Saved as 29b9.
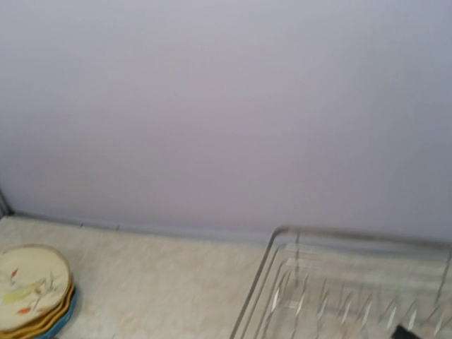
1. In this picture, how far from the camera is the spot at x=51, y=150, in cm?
78 cm
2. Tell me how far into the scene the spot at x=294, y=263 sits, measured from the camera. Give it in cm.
64 cm
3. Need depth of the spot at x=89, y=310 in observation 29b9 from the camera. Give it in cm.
60 cm
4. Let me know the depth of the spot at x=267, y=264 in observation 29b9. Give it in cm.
65 cm
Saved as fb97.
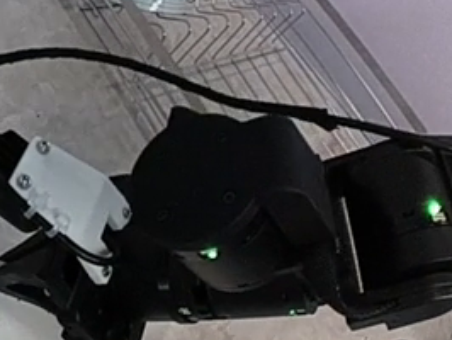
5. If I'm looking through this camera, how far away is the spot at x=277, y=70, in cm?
80 cm
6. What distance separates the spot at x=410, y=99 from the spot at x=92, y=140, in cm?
49 cm
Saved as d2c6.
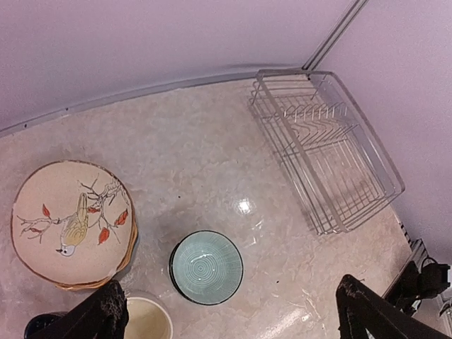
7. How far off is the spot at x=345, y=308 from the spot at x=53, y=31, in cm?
50 cm
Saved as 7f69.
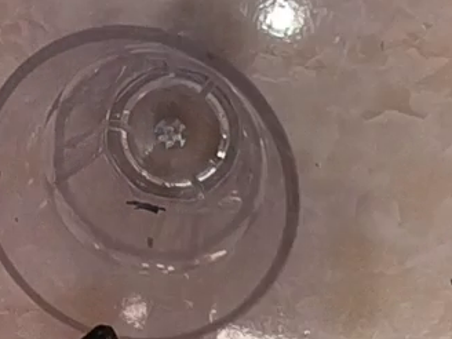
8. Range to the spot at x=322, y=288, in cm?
22 cm
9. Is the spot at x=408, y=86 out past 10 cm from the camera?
Yes
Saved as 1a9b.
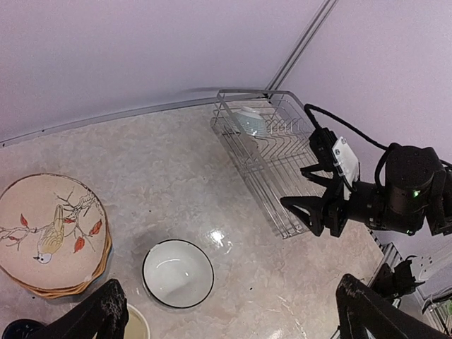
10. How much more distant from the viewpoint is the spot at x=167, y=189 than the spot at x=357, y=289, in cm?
43 cm
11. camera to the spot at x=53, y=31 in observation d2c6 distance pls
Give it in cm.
31 cm
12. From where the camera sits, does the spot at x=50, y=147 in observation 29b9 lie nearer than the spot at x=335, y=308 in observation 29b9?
No
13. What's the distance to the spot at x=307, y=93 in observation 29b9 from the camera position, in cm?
56 cm
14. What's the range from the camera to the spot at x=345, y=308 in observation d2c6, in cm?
8 cm
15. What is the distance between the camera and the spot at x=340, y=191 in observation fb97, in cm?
28 cm
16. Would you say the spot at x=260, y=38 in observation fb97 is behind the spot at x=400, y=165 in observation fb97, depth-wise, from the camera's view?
Yes
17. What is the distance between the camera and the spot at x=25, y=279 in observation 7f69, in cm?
23 cm
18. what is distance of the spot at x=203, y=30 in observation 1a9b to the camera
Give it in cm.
53 cm
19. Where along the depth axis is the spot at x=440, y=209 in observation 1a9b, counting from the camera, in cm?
21 cm
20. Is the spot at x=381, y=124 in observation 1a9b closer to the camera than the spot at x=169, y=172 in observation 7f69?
No
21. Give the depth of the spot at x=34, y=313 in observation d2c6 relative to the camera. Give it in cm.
27 cm
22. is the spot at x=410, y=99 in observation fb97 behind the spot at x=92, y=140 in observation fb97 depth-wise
Yes
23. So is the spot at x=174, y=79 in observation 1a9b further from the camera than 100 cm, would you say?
No
